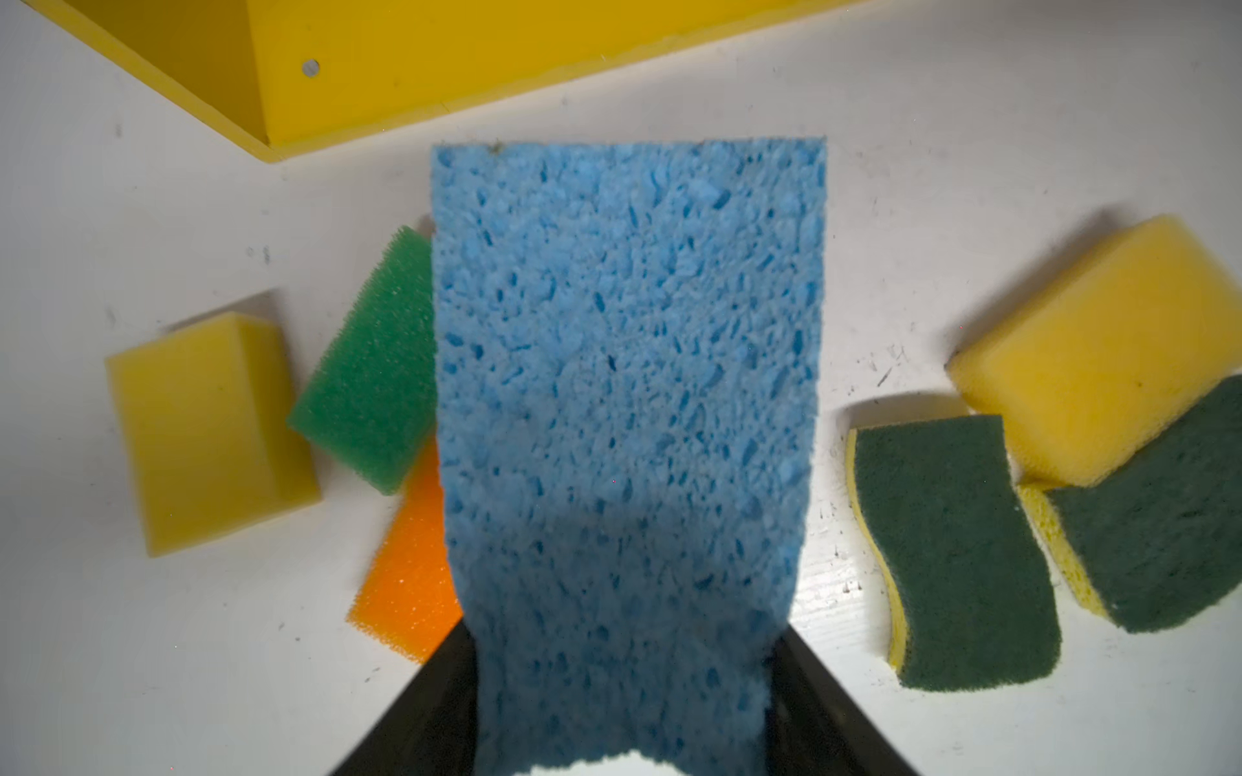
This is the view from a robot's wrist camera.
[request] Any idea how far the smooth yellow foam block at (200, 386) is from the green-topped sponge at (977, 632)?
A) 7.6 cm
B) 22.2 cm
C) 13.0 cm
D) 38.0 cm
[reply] D) 38.0 cm
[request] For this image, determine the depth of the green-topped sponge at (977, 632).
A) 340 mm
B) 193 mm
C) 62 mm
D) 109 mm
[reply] B) 193 mm
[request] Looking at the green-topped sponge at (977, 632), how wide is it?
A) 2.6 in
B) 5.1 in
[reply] A) 2.6 in
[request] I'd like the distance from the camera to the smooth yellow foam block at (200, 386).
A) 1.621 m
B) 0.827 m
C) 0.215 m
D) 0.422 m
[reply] C) 0.215 m
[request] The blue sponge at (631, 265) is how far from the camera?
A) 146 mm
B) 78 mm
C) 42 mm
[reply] B) 78 mm
